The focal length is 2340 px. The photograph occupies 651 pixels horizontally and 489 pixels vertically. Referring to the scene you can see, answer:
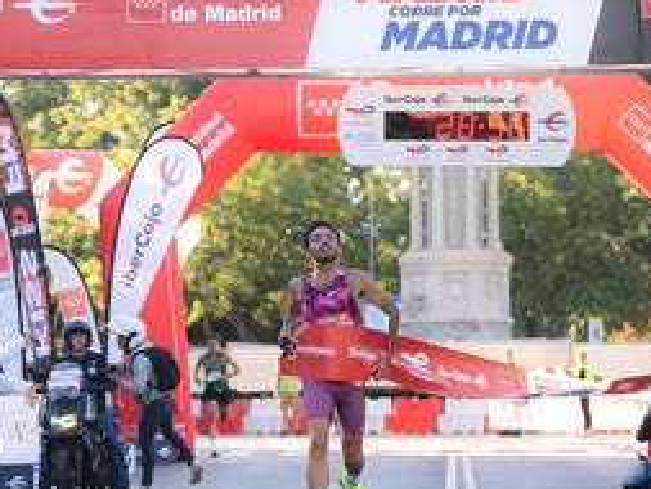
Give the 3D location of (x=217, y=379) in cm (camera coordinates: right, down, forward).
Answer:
(-198, 248, 4300)

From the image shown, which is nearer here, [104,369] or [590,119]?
[104,369]

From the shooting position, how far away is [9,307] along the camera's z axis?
3202cm

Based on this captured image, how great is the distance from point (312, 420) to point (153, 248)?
19543mm

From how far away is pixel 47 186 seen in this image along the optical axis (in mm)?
43718

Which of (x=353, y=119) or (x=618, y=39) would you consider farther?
(x=353, y=119)

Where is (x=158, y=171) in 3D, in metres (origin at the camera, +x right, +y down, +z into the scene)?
(-2.49, -1.09, 35.01)

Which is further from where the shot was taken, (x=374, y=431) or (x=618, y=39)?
(x=374, y=431)

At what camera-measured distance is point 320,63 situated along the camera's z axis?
18.2 metres

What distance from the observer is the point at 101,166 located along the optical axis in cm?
4445

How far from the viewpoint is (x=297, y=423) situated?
178 feet

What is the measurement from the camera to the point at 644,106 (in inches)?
1393

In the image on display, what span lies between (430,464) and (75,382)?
32.2 feet

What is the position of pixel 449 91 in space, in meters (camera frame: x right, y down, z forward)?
(1.56, -1.93, 29.43)

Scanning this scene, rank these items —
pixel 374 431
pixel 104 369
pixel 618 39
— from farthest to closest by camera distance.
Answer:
pixel 374 431 → pixel 104 369 → pixel 618 39

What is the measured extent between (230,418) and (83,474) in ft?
100

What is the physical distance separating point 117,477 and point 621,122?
12.5 meters

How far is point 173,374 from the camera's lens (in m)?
27.4

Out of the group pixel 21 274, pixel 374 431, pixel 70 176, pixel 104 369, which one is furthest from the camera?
pixel 374 431

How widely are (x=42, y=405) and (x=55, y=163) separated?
18294mm

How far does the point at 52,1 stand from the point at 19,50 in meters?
0.46

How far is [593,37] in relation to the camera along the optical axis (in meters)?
18.1

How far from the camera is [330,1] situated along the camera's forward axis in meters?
18.3
